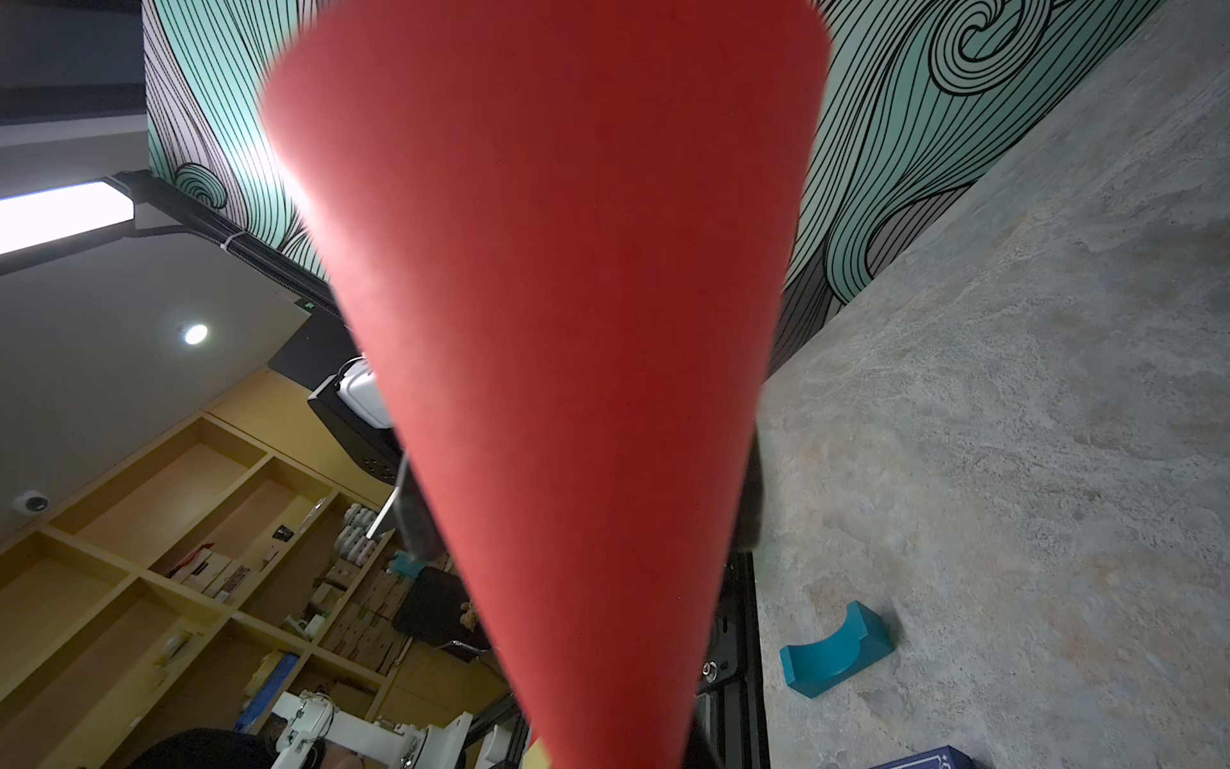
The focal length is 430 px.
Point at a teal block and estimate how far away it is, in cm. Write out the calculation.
Location: (822, 663)
Edge pixels: (785, 678), (882, 621)
Size in the image = √((882 - 785)² + (678 - 621)²) = 113 px
Physical size ≈ 8.0 cm
Distance from the camera = focal length · physical size / size in the image = 430 · 8.0 / 113 = 30.4 cm
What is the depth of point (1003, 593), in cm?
25.5
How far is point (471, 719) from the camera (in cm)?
92.3
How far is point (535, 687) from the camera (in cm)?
7.7
